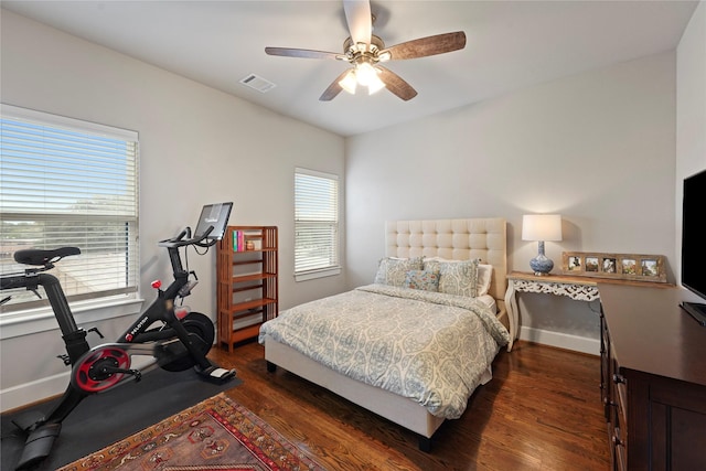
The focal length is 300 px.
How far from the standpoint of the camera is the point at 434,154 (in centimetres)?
402

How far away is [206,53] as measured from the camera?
2.62 m

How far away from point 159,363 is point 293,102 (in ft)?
10.0

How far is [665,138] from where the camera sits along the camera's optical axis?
2643mm

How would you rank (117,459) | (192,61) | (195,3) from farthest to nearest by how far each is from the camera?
(192,61) > (195,3) > (117,459)

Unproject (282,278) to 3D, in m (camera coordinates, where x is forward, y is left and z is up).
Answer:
(4.07, 0.97, -0.59)

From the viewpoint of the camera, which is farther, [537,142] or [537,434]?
[537,142]

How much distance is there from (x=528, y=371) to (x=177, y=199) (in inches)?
149

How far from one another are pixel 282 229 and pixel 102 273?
1.98 metres

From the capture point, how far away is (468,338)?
2.23 meters

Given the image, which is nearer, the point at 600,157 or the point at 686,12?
the point at 686,12

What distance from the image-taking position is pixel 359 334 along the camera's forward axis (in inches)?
83.3

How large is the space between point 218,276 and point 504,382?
3.04 meters

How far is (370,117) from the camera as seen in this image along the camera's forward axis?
4.10 m

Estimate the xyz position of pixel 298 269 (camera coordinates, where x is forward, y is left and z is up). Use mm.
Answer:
(4328, 801, -502)

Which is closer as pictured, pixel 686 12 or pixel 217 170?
pixel 686 12

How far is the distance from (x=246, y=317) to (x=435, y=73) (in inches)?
134

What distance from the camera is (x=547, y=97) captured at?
317cm

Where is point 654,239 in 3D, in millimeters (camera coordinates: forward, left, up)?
(2693, -2754, -40)

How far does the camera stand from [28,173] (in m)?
2.23

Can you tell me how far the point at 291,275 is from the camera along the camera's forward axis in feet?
13.8

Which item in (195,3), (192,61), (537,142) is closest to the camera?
(195,3)

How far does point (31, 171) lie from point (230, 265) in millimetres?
1677
